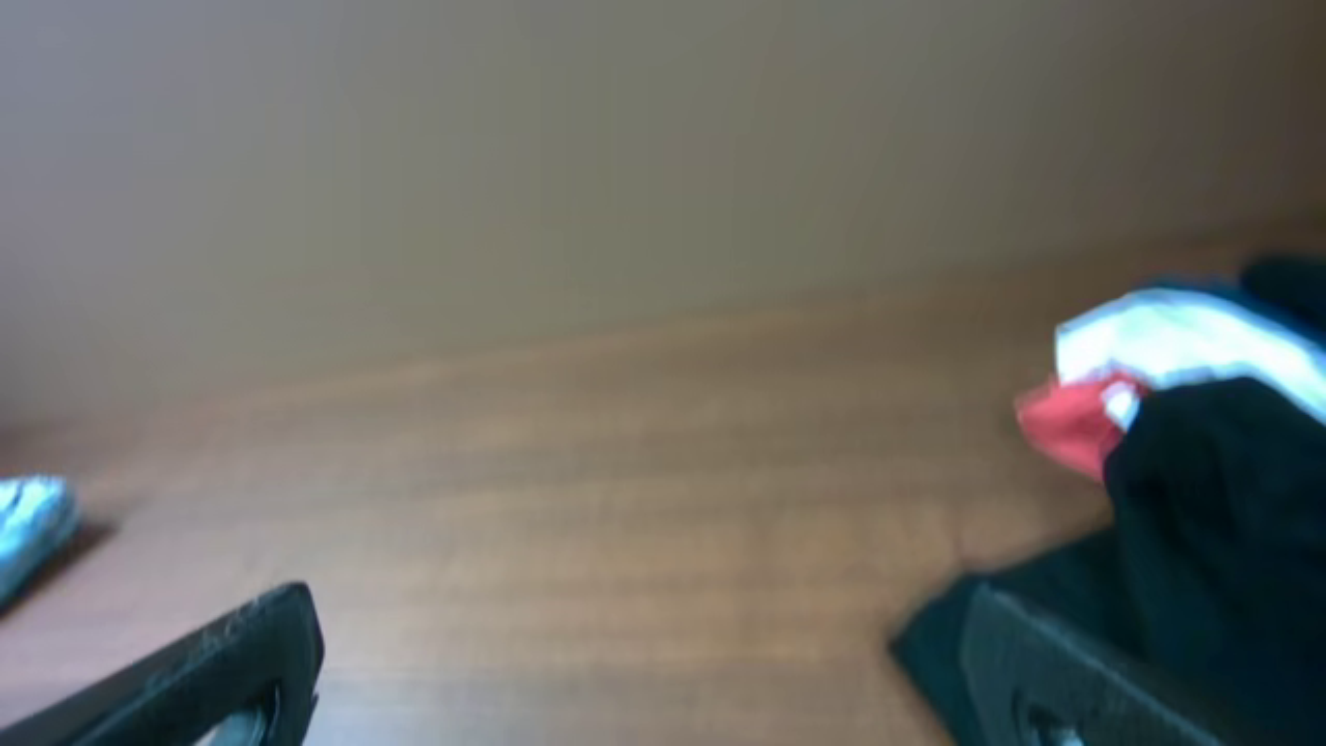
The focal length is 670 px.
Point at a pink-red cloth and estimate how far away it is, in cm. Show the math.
Location: (1065, 411)
Endpoints: (1050, 457), (1088, 381)
Size in the image = √((1088 − 1050)² + (457 − 381)²) = 85 px
Actual size ≈ 5.2 cm
Distance from the camera = focal length × actual size / size in the image = 670 × 5.2 / 85 = 41.0 cm
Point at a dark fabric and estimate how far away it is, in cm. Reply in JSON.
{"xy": [1194, 587], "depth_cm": 28.0}
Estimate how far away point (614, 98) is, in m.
0.545
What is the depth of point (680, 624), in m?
0.352
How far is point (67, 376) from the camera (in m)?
0.790
